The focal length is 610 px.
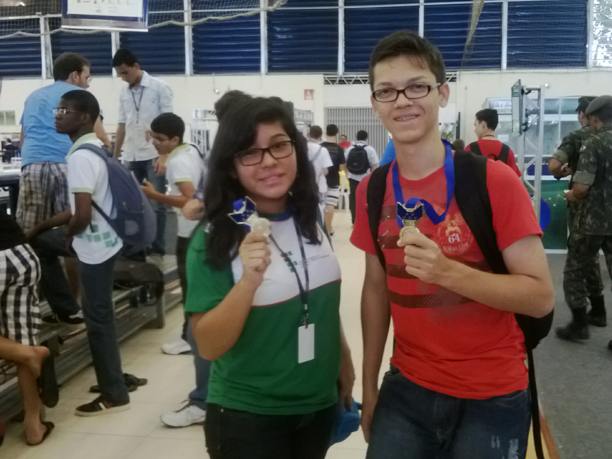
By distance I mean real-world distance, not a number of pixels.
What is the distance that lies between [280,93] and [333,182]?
9.48 meters

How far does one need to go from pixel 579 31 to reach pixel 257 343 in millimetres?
15899

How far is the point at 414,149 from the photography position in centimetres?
131

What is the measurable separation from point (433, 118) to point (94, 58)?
1697 centimetres

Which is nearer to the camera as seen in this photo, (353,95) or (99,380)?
(99,380)

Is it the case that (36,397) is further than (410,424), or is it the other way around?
(36,397)

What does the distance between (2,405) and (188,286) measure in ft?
7.46

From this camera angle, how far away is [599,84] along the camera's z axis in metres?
14.8

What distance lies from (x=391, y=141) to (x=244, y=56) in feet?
48.9

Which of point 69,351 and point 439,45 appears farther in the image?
point 439,45

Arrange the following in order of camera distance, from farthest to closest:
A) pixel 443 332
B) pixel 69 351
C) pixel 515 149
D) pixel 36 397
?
pixel 515 149 → pixel 69 351 → pixel 36 397 → pixel 443 332

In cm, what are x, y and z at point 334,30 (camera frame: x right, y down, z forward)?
(74, -520, 1600)

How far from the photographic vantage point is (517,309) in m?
1.20

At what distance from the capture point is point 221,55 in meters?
16.4

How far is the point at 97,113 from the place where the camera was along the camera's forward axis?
125 inches

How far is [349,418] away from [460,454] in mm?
366

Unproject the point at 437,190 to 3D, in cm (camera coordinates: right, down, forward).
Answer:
(28, -8, 128)

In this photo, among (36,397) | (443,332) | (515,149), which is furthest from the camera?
(515,149)

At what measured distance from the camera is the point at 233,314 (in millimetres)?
1261

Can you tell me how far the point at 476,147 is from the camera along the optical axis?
4.49 m

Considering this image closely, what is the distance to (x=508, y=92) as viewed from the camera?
15031 mm

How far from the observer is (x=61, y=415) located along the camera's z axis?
11.0 feet

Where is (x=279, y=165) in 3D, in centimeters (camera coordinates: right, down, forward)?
(-6, -14, 139)
